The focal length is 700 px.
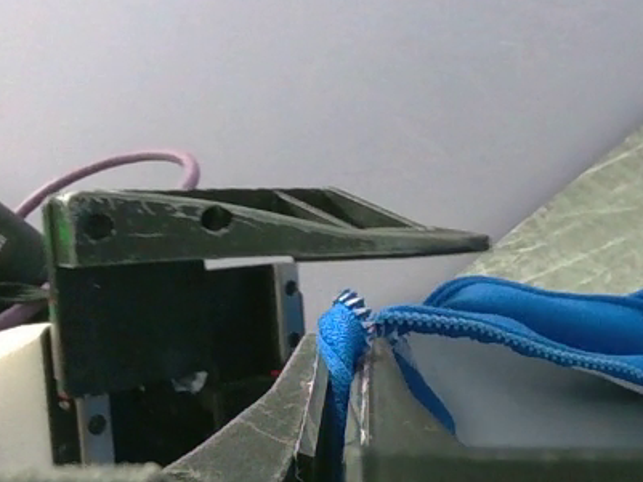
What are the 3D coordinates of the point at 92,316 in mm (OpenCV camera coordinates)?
(-69, 23, 216)

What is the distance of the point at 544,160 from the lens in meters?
0.78

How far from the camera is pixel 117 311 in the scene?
22.0 centimetres

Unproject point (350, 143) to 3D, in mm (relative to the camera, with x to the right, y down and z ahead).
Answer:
(32, -104, 746)

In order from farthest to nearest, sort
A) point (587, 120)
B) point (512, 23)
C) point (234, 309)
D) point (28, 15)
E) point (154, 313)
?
1. point (587, 120)
2. point (512, 23)
3. point (28, 15)
4. point (234, 309)
5. point (154, 313)

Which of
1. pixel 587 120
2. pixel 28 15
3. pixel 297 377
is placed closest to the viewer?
pixel 297 377

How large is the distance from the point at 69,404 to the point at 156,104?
0.52 meters

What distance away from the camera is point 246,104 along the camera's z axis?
0.71 metres

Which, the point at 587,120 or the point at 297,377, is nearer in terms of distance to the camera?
the point at 297,377

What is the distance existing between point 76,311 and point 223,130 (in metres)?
0.53

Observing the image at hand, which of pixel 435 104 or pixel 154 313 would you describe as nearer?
pixel 154 313

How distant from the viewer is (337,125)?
73.6 cm

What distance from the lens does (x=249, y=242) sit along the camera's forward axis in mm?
212

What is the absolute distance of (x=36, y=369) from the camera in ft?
0.71

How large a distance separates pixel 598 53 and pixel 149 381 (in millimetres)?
673

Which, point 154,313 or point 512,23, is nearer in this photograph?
point 154,313

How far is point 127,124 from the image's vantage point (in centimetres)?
70.8

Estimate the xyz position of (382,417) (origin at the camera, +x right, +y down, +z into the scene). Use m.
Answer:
(0.008, 0.024, 0.093)

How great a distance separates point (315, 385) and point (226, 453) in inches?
1.09

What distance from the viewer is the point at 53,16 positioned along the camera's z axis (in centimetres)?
65.9

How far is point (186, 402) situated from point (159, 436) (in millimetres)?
14

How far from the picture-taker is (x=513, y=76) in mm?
737

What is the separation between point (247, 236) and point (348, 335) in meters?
0.08
